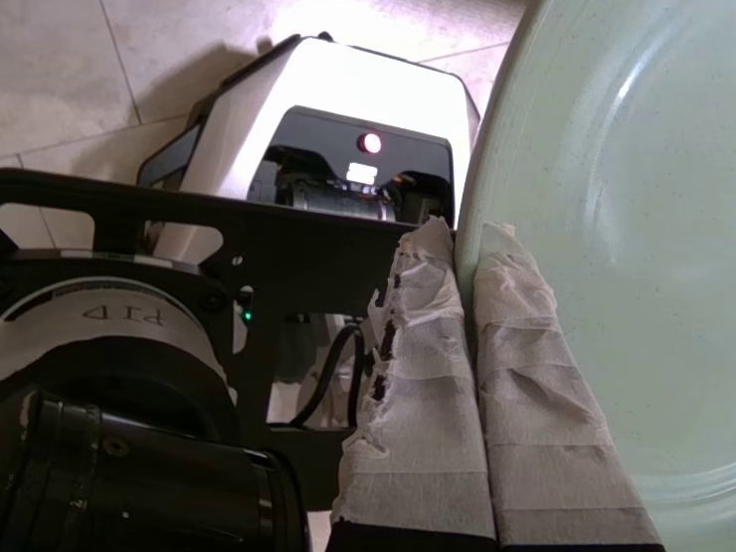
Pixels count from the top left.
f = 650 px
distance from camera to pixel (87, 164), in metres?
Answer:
Roughly 1.010 metres.
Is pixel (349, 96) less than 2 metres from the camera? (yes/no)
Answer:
yes
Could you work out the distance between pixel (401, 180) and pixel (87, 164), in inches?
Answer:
About 18.9 inches apart.
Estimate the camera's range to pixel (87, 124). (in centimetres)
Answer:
99.5 centimetres, roughly.
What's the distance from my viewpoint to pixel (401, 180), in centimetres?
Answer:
Close to 97.5 centimetres.
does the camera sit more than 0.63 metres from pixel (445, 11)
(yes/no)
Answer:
yes
